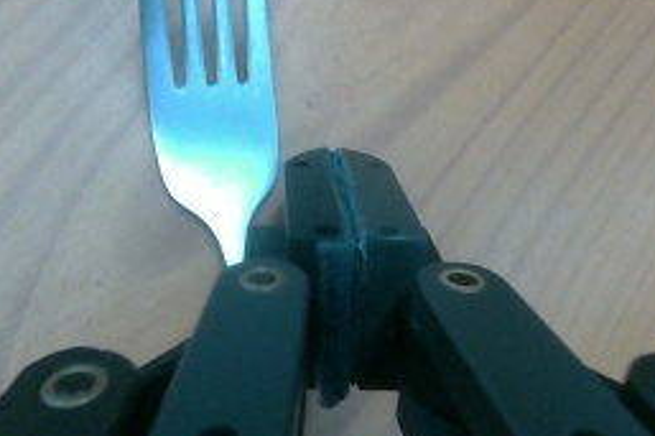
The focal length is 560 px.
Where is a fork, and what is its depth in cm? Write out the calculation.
Pixel: (210, 108)
Edges: (147, 107), (274, 97)
Span in pixels = sqrt((274 - 147)^2 + (107 - 97)^2) = 127 px
True span ≈ 2.4 cm
Depth = focal length * true span / span in pixels = 560 * 2.4 / 127 = 10.6 cm
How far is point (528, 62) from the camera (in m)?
0.12
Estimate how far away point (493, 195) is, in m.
0.12
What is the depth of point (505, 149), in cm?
12.0
